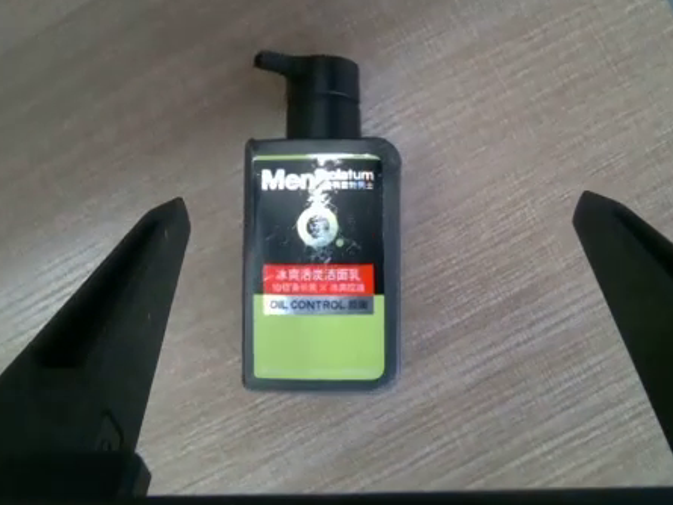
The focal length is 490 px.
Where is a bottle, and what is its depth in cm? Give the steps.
Location: (319, 173)
Opposite edges: (320, 389), (323, 57)
Size in pixels = √((323 - 320)² + (389 - 57)²) = 332 px
Physical size ≈ 13.0 cm
Depth = focal length × physical size / size in pixels = 490 × 13.0 / 332 = 19.2 cm
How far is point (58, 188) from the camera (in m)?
0.25
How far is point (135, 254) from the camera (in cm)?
10.2
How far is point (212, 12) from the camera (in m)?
0.25
